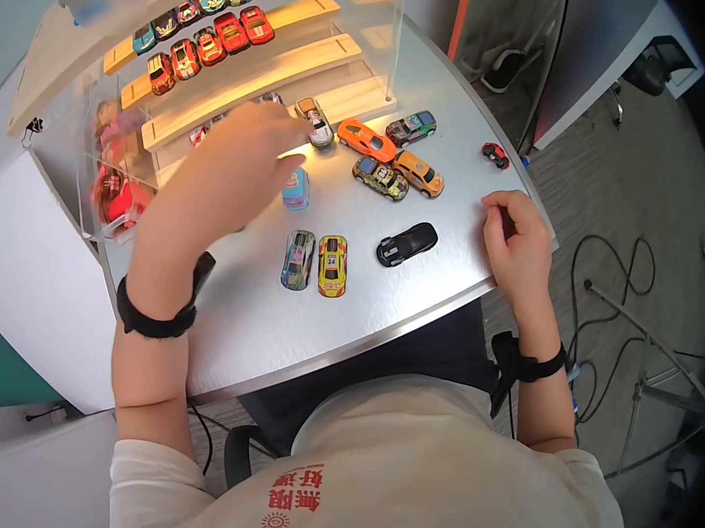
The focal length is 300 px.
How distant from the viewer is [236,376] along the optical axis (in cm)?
32.5

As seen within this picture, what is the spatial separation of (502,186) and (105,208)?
1.684ft

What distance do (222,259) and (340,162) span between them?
18.6 cm

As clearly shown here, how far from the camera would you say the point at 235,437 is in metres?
0.427

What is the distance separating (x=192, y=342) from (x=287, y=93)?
0.339m

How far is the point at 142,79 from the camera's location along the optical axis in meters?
0.253

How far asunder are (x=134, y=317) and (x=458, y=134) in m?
0.407

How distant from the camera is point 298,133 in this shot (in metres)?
0.227

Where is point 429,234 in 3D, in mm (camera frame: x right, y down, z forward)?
(86, -32, 323)

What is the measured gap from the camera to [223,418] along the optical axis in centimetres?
95.0

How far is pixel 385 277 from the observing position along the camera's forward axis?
33.1 cm

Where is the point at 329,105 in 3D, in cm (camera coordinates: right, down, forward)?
(-2.0, -19.2, 32.9)

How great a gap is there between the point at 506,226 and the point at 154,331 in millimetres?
357

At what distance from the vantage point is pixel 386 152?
33.0 centimetres

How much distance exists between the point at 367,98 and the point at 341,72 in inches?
1.99

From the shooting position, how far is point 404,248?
0.320 meters

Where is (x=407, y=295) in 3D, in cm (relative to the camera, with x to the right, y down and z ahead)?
(6.1, 3.4, 32.8)

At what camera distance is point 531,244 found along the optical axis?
26.6 centimetres
